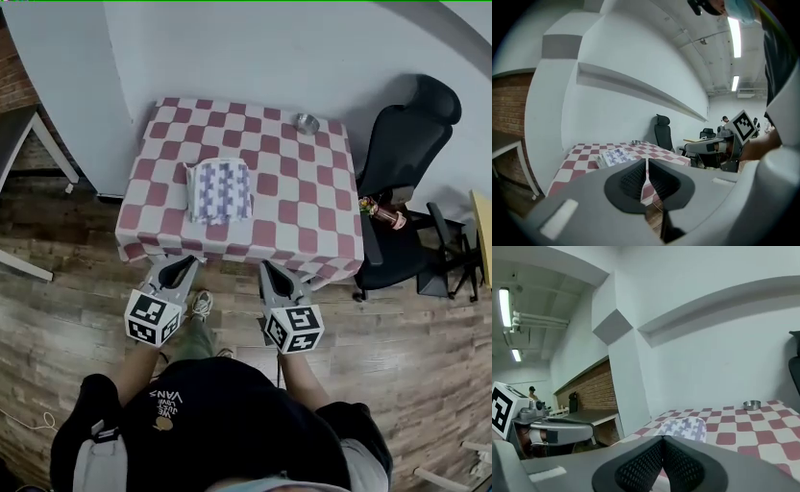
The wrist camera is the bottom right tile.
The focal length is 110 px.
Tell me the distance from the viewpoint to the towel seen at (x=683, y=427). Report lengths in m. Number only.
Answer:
0.35
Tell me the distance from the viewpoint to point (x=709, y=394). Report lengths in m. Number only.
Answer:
0.69
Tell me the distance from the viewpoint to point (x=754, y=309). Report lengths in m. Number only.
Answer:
0.49
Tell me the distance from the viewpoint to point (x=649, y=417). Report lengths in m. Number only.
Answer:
0.80
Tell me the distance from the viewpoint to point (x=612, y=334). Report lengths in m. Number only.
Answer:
1.02
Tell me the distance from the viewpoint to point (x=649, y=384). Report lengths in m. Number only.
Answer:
0.87
